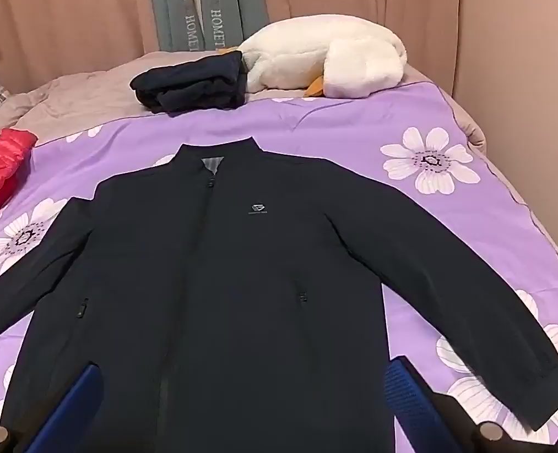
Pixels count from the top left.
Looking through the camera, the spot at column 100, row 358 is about 36.8cm away.
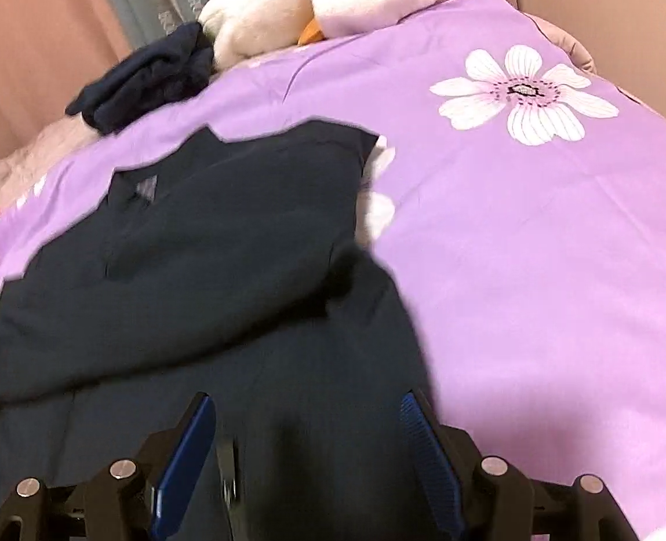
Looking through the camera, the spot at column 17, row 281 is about 35.1cm away.
